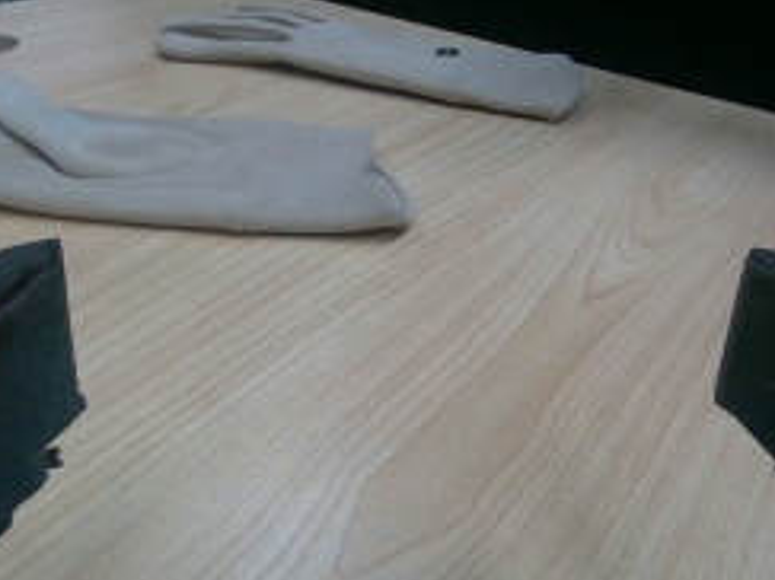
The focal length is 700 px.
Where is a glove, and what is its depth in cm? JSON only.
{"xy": [502, 81], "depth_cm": 37.6}
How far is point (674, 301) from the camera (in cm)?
22.9
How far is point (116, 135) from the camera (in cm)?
28.8
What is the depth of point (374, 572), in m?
0.14
